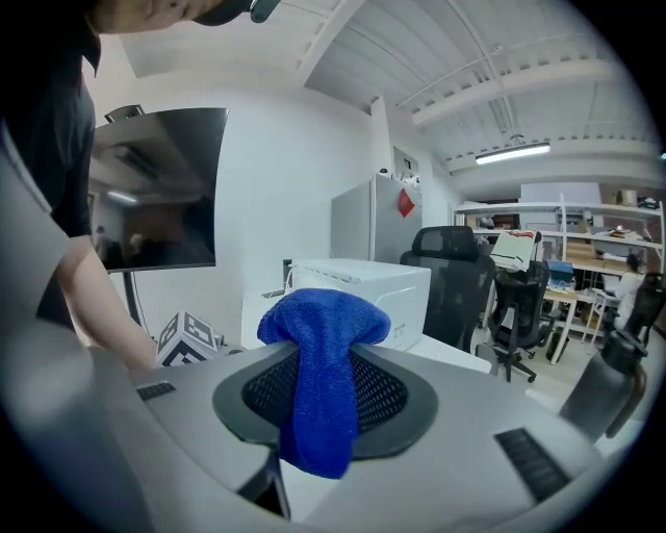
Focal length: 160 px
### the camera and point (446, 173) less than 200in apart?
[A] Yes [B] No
A

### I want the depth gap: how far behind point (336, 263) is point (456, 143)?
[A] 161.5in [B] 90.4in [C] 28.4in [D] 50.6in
D

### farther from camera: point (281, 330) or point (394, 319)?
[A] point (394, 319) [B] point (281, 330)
A

